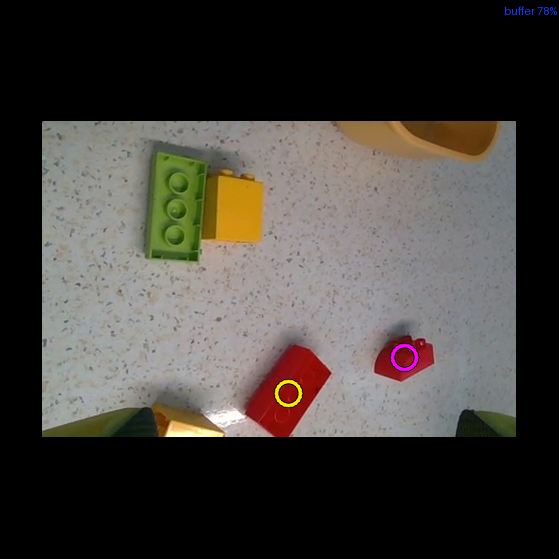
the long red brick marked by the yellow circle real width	3.9 centimeters
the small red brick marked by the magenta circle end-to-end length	5.6 centimeters
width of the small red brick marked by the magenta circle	3.8 centimeters
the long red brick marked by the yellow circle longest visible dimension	6.3 centimeters
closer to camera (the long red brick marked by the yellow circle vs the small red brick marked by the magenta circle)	the long red brick
